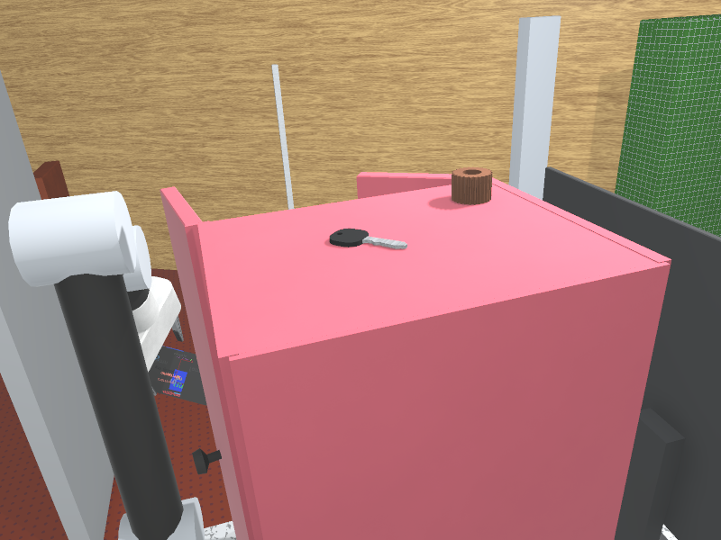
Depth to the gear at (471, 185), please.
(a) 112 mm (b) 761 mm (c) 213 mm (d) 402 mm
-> d
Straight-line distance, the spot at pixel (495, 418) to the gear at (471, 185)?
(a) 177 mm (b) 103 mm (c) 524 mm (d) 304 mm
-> a
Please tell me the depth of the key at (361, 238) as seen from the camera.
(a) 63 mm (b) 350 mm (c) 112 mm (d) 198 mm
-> b
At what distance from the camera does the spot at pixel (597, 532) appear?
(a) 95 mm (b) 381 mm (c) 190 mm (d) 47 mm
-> b
